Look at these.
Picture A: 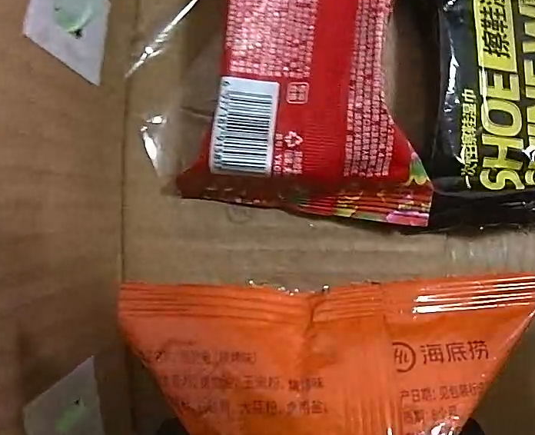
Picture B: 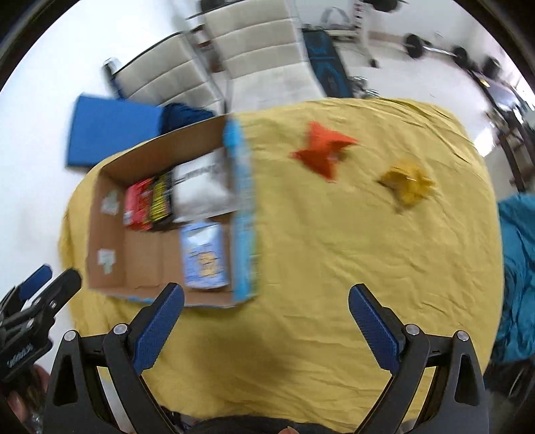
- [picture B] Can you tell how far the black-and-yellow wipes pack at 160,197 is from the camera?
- 14.0 in
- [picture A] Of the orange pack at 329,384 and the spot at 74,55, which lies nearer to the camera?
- the orange pack at 329,384
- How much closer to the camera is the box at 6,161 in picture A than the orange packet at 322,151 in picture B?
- 8.4 in
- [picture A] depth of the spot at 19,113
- 3.7 in
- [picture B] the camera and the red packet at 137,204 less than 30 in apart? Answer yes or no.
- yes
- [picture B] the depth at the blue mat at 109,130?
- 22.1 in
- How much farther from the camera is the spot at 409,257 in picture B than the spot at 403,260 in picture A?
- 3.9 in
